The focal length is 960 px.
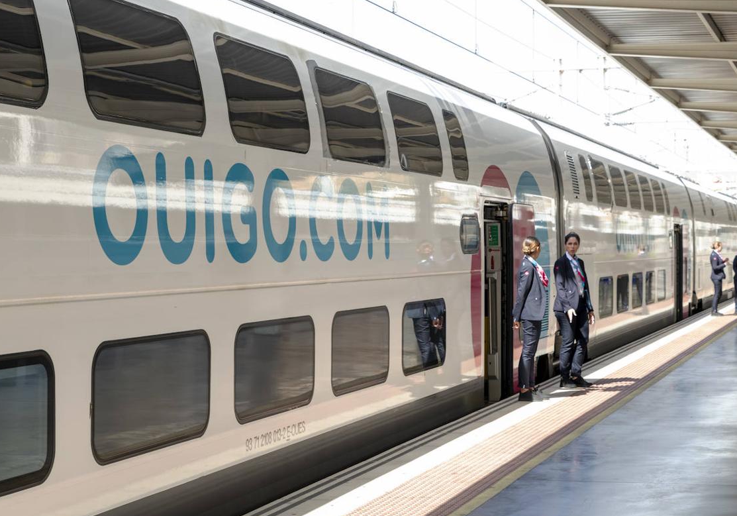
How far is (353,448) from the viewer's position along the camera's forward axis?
6992 mm

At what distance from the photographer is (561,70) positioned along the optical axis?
23065 millimetres

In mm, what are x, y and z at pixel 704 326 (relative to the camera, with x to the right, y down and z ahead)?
(6857, 1407, 19687)

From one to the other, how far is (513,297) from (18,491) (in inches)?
279

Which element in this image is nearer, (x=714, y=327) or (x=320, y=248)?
(x=320, y=248)

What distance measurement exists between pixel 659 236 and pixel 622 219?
3.91m

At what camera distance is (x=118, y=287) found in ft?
14.8

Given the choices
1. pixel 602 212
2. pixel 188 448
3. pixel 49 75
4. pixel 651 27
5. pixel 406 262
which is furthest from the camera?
pixel 651 27

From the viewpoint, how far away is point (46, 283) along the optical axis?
4.04m

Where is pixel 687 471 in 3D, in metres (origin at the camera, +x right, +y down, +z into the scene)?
(2.30, 1.54, 6.93)

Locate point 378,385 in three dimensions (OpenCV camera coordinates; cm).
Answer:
(8, 97, 729)

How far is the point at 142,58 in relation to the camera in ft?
15.6

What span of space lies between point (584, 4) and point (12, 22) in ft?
39.3

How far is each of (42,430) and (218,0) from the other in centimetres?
286

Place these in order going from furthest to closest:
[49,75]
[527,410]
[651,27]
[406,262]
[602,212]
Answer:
[651,27] → [602,212] → [527,410] → [406,262] → [49,75]

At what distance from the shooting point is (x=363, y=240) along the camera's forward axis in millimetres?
6993

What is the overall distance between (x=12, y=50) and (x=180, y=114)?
3.89ft

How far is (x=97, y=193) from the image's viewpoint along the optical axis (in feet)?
14.4

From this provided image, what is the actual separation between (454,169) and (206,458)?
430cm

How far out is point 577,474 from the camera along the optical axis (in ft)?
22.5

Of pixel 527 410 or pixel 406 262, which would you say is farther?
pixel 527 410

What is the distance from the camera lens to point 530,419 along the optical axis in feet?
29.9

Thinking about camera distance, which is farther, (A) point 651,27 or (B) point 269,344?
(A) point 651,27
